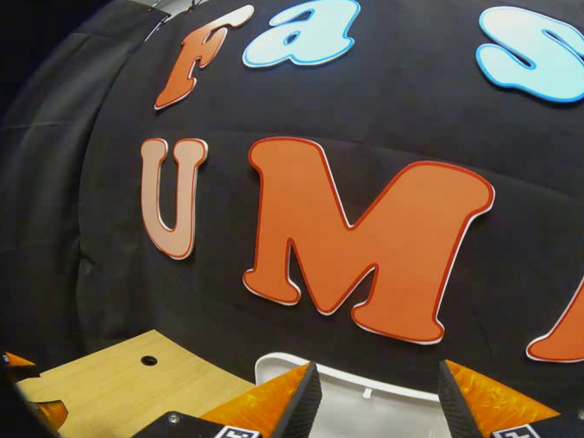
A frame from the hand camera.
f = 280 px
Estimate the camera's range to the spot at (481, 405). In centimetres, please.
Approximately 6.5 centimetres.
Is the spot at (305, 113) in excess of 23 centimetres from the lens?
Yep.
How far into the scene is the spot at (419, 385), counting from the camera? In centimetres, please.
Approximately 36.2 centimetres.
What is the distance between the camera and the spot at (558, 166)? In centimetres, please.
Approximately 21.3 centimetres.
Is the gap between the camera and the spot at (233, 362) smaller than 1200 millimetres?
Yep.
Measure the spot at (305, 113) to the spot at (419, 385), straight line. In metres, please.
Approximately 0.542 metres.
